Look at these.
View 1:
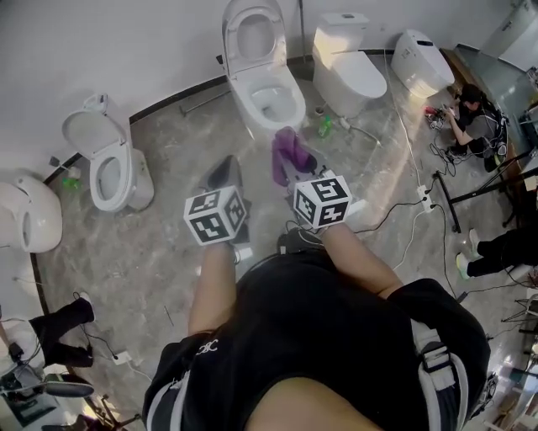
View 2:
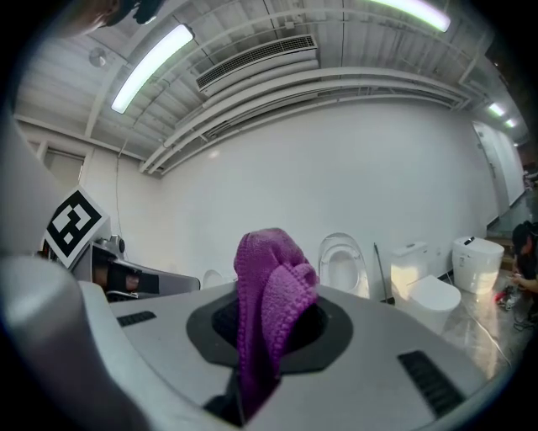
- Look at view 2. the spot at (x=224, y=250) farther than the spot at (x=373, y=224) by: 49 cm
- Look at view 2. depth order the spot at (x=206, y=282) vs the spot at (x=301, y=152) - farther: the spot at (x=301, y=152)
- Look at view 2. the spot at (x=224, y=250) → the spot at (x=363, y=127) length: 245 cm
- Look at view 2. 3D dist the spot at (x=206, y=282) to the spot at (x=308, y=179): 159 cm
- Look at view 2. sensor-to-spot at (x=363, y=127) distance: 123 cm
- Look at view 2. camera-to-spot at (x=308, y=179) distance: 141 cm
